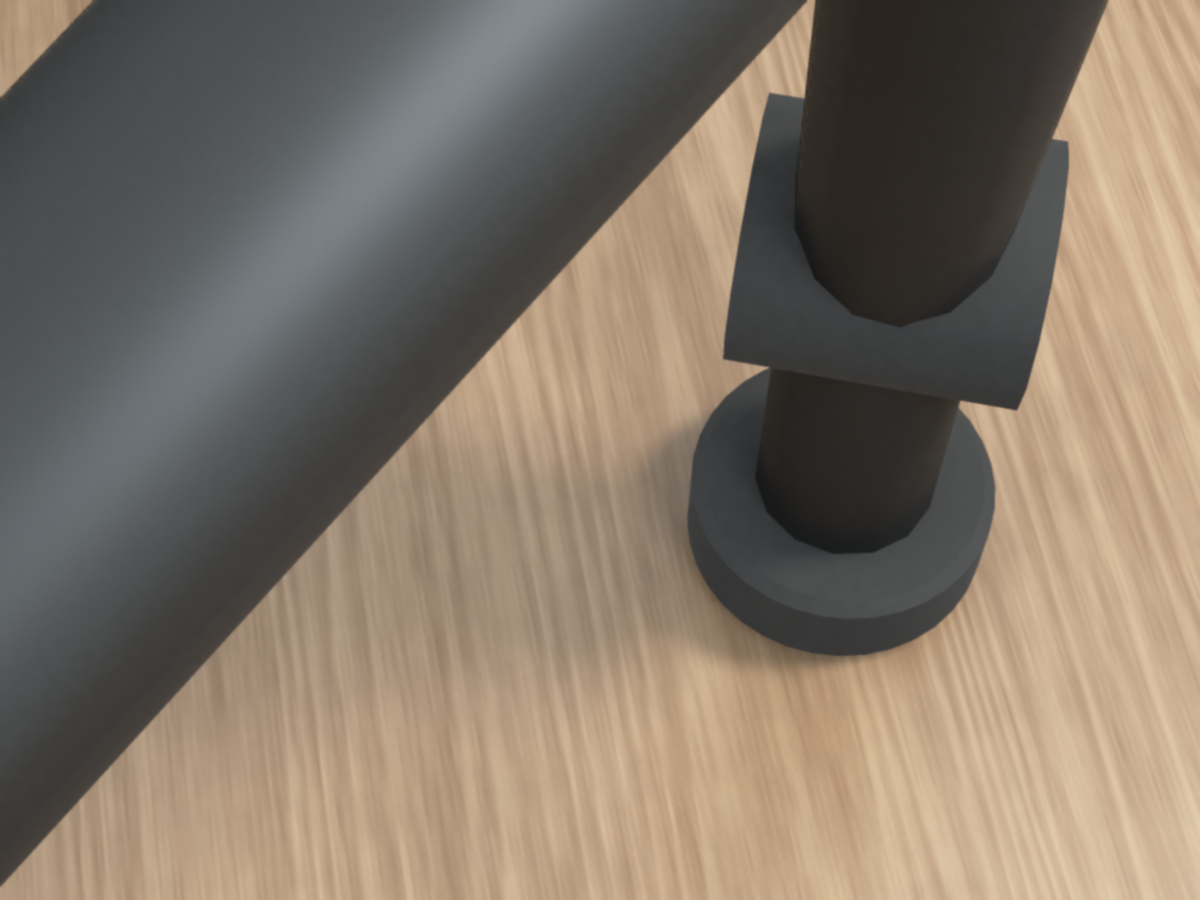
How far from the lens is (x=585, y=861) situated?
69.2 cm

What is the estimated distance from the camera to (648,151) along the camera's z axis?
9.68 inches

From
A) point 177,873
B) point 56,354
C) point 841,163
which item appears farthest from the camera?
point 177,873

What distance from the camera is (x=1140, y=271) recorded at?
0.809 meters

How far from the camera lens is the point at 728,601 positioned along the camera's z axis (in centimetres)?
72.8

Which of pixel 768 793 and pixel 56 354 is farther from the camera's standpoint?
pixel 768 793

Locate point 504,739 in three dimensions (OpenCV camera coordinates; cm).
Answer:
(-3.0, 9.2, 71.2)

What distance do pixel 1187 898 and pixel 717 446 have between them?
203mm

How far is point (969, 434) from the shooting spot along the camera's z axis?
73.2 centimetres

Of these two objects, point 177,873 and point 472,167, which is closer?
point 472,167

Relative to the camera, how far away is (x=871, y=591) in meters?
0.702

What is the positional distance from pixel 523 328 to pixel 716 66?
1.806 feet

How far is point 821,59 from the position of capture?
470 mm

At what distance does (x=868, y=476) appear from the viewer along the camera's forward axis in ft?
2.189

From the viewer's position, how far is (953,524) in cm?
71.5

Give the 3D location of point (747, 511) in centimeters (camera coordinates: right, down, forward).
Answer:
(4.7, 2.0, 71.6)

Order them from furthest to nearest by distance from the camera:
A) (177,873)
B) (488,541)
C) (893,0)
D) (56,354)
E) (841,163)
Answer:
1. (488,541)
2. (177,873)
3. (841,163)
4. (893,0)
5. (56,354)

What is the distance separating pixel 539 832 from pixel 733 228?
24.2 cm

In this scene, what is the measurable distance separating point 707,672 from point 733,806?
1.83 inches

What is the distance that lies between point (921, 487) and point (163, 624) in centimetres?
47.7

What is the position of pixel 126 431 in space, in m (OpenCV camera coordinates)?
(-0.046, -0.002, 0.220)

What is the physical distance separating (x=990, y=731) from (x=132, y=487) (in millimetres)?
530

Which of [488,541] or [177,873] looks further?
[488,541]
